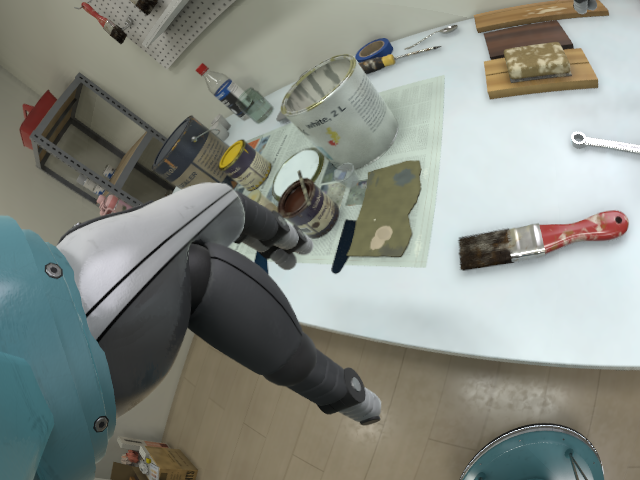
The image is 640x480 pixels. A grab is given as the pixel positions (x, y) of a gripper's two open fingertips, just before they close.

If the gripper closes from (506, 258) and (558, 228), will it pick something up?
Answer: No

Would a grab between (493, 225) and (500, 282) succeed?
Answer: No

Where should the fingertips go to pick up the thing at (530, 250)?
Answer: [[539, 217], [550, 265]]

